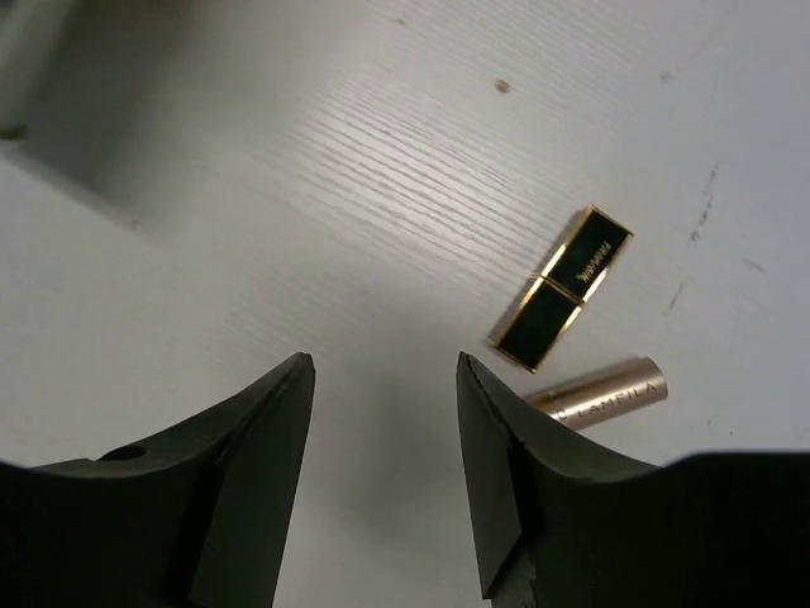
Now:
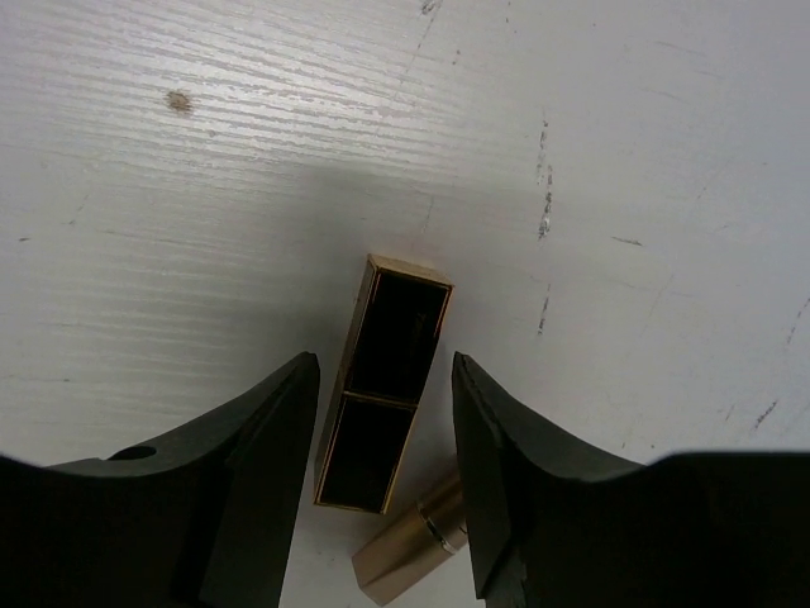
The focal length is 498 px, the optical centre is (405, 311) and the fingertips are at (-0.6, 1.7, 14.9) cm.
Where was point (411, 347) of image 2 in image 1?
[593, 263]
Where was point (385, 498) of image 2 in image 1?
[538, 362]
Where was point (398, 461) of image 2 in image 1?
[555, 340]
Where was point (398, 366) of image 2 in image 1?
[580, 272]
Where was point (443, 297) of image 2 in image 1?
[624, 238]
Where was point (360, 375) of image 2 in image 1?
[555, 269]
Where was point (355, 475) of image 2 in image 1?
[525, 336]
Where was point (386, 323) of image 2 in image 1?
[584, 241]
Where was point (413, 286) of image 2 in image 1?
[608, 223]
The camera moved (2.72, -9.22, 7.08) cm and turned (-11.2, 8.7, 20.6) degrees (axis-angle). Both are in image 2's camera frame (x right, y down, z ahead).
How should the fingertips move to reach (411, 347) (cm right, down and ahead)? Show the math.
Same point in image 1: (593, 263)
Lens distortion: small
Without the rotation = (593, 263) rotated by (11.2, -8.7, -20.6) degrees = (473, 116)
Shift in y = 116 - 347 = -231 px
Pixels from centre = 116 - 311 = -195 px
Depth = (focal length · move down - pixels from centre · move ahead) / shift = (498 · (-9.22) - (-195) · 7.08) / (-231) = (-4591.56 - (-1380.6)) / (-231) = -3210.96 / (-231) = 13.9 cm
Right of the camera = (x - centre x) · depth / focal length = (411 - 405) · 13.9 / 498 = 0.2 cm
Down from the camera = (y - centre y) · depth / focal length = (347 - 311) · 13.9 / 498 = 1.0 cm
Offset = (right, down, depth) - fingertips = (0.2, 1.0, 13.9) - (-0.6, 1.7, 14.9) = (0.8, -0.7, -1.0) cm
If I closed now, would that point be between the fingertips? maybe
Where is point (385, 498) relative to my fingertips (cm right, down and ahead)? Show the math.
Same point in image 1: (538, 362)
Lens distortion: small
Without the rotation = (538, 362) rotated by (11.2, -8.7, -20.6) degrees = (454, 230)
Shift in y = 230 - 498 = -268 px
Pixels from centre = 230 - 311 = -81 px
Depth = (focal length · move down - pixels from centre · move ahead) / shift = (498 · (-9.22) - (-81) · 7.08) / (-268) = (-4591.56 - (-573.48)) / (-268) = -4018.08 / (-268) = 15.0 cm
Right of the camera = (x - centre x) · depth / focal length = (385 - 405) · 15.0 / 498 = -0.6 cm
Down from the camera = (y - centre y) · depth / focal length = (498 - 311) · 15.0 / 498 = 5.6 cm
Offset = (right, down, depth) - fingertips = (-0.6, 5.6, 15.0) - (-0.6, 1.7, 14.9) = (0.0, 3.9, 0.1) cm
If I closed now, would that point be between the fingertips? no
